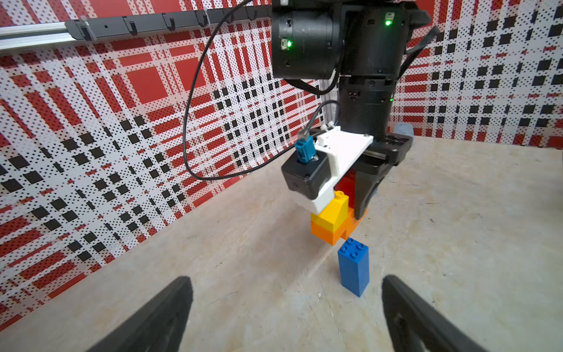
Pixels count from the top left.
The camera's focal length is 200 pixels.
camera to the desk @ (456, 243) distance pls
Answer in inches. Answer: approximately 13 inches
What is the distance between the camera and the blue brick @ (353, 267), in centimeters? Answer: approximately 27 centimeters
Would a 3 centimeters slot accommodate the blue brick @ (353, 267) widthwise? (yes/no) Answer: no
